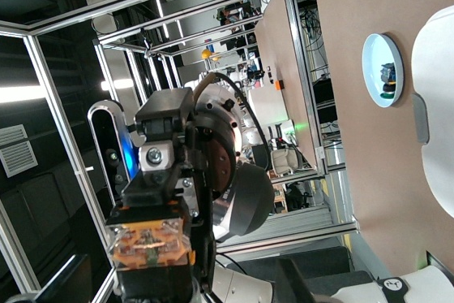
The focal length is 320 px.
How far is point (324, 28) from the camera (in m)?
1.175
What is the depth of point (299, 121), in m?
2.220
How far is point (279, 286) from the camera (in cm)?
13.8
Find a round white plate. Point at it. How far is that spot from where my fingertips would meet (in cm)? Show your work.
Where the fingertips would meet: pixel (185, 264), depth ≈ 16.4 cm
Round white plate: pixel (379, 49), depth ≈ 75.3 cm
Ahead = object depth − fingertip depth = 75.3 − 16.4 = 58.9 cm
Right of the fingertips ≈ 43.1 cm
Down from the fingertips ≈ -30.4 cm
Straight-line distance = √(ahead² + right² + down²) = √(58.9² + 43.1² + (-30.4)²) = 79.1 cm
